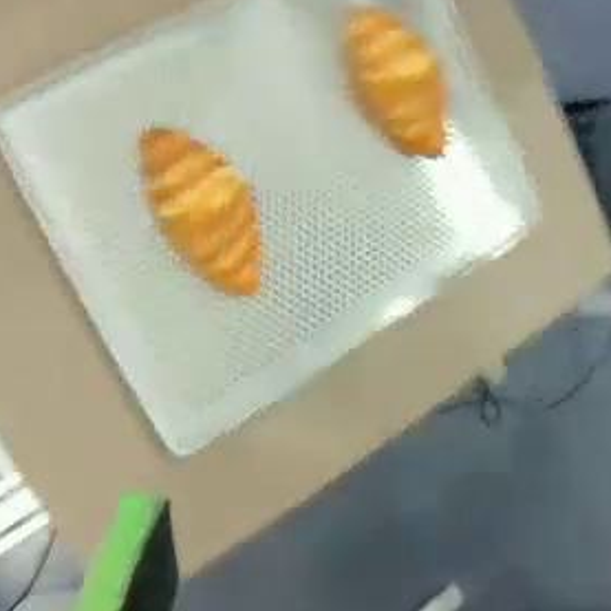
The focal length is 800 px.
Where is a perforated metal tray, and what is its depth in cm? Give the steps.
Pixel: (369, 228)
Edge pixels: (191, 10), (368, 336)
Apparent size = sqrt((368 - 191)^2 + (336 - 10)^2) = 371 px
Real size ≈ 30.8 cm
Distance = focal length * real size / apparent size = 800 * 30.8 / 371 = 66.4 cm
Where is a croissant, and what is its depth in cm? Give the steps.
Pixel: (197, 195)
Edge pixels: (164, 128), (246, 292)
Apparent size = sqrt((246 - 164)^2 + (292 - 128)^2) = 183 px
Real size ≈ 13.9 cm
Distance = focal length * real size / apparent size = 800 * 13.9 / 183 = 60.8 cm
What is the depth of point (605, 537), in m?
2.032
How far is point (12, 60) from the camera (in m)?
0.537
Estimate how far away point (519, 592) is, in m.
1.909
